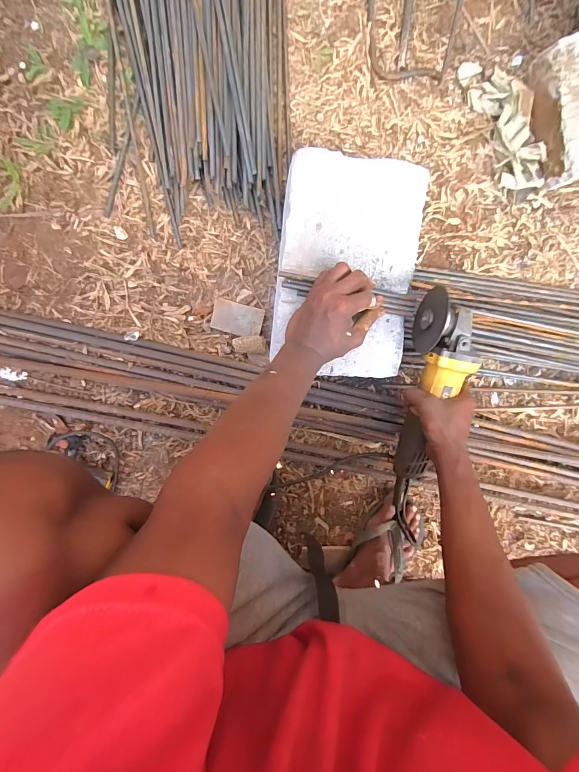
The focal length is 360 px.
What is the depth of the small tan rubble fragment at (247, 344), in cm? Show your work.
Endpoints: (232, 346), (266, 344)
Physical size ≈ 5.6 cm
Size in the image = √((266 − 232)² + (346 − 344)²) = 34 px
Distance = focal length × physical size / size in the image = 360 × 5.6 / 34 = 59.3 cm
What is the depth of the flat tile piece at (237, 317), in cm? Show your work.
Endpoints: (212, 312), (262, 326)
Physical size ≈ 8.6 cm
Size in the image = √((262 − 212)² + (326 − 312)²) = 52 px
Distance = focal length × physical size / size in the image = 360 × 8.6 / 52 = 59.5 cm
